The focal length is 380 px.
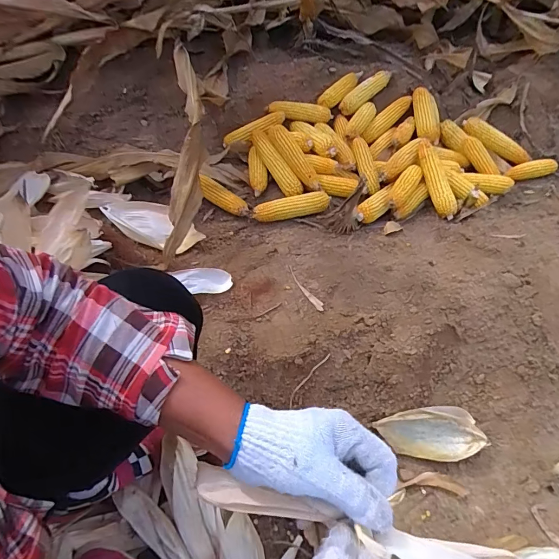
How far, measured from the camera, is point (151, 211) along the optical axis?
0.895m

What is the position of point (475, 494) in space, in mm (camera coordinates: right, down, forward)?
(377, 415, 732)

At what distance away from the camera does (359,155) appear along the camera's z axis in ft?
3.305

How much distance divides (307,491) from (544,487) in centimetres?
72.4

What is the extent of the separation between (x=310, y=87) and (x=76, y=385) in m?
1.100

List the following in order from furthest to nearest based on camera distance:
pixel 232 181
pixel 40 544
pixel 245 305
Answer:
pixel 232 181
pixel 245 305
pixel 40 544

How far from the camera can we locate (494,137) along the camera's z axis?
1.143m

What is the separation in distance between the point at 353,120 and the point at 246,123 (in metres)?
0.305

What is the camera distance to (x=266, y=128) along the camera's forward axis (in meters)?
1.062

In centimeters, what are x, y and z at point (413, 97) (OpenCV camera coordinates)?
(39.3, -53.5, 111.7)

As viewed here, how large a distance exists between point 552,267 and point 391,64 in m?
0.766

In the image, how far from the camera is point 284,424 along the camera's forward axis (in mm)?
290

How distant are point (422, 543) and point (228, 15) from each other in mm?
1260

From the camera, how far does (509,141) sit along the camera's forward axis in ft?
3.759

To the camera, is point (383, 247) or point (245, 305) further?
point (383, 247)

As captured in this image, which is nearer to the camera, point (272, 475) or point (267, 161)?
point (272, 475)

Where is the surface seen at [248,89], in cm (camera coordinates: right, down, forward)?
(-9.0, -54.6, 109.1)

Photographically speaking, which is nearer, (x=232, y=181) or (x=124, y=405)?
(x=124, y=405)

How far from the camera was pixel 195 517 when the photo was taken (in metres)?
0.614

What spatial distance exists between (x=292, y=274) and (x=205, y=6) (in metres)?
0.841

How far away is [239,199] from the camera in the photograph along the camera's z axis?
0.966m

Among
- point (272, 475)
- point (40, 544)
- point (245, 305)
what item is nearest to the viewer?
point (272, 475)

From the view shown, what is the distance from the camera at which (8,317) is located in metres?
0.276
